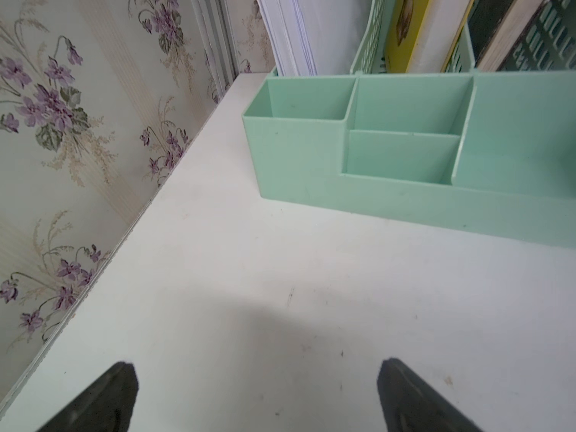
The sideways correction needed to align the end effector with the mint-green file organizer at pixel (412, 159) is 12.4 cm right.
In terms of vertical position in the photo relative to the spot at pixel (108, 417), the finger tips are further up.
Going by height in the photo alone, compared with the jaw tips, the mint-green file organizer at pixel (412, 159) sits higher.
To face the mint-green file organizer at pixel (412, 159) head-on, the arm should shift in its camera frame up.
